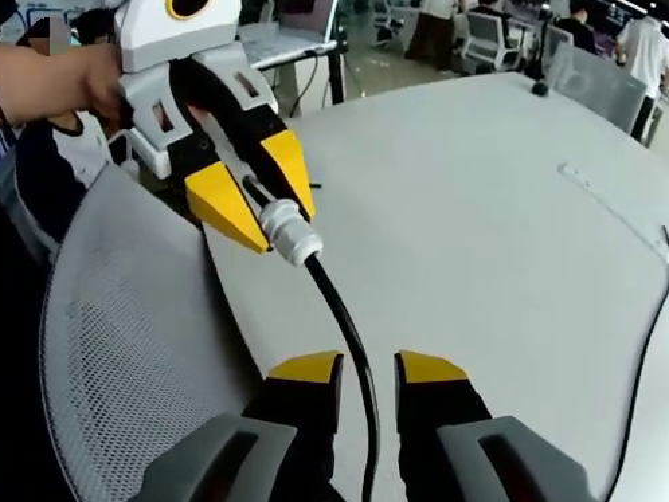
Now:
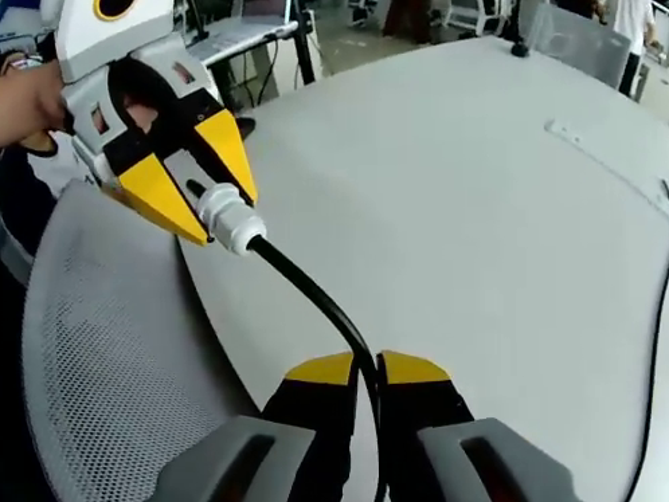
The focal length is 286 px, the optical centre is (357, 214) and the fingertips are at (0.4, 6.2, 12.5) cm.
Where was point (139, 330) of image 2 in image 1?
[164, 319]
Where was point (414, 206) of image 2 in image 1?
[435, 231]
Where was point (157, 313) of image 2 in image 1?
[182, 304]
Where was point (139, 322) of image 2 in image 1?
[163, 313]
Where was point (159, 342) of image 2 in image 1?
[182, 332]
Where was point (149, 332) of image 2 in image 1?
[174, 321]
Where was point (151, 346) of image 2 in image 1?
[174, 335]
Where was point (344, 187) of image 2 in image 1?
[372, 207]
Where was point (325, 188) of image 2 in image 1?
[354, 206]
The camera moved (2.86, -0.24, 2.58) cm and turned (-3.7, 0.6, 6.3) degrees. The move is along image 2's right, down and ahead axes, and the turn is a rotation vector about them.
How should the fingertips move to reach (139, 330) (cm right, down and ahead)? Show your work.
Match in image 1: (164, 319)
Lens distortion: too large to triangulate
Depth by eye ≈ 18.7 cm
Right of the camera ≈ -19.9 cm
Down from the camera ≈ 10.6 cm
Offset = (right, down, depth) - fingertips = (-19.9, 10.6, 18.7) - (0.4, 6.2, 12.5) = (-20.3, 4.4, 6.2) cm
Would the fingertips close on that exact spot? no
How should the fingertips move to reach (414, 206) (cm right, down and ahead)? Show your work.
Match in image 1: (435, 231)
Lens distortion: too large to triangulate
Depth by eye ≈ 31.9 cm
Right of the camera ≈ 6.5 cm
Down from the camera ≈ -1.0 cm
Offset = (right, down, depth) - fingertips = (6.5, -1.0, 31.9) - (0.4, 6.2, 12.5) = (6.1, -7.2, 19.4) cm
Would the fingertips close on that exact spot? no
